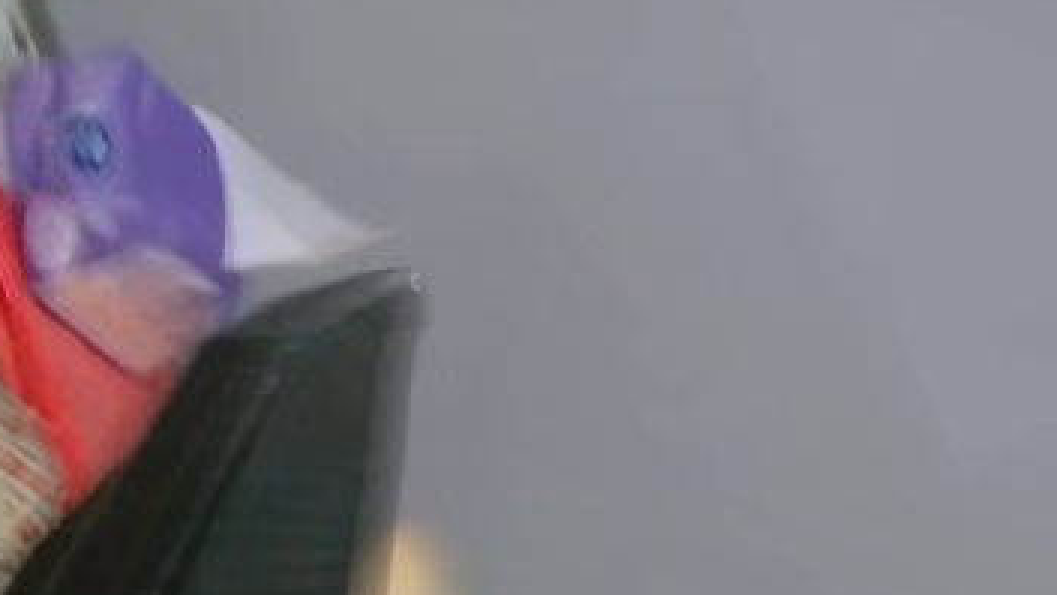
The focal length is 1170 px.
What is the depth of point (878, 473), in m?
0.799
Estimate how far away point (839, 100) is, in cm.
82.8
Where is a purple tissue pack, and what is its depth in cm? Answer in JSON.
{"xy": [115, 160], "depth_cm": 45.7}
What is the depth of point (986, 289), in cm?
81.7
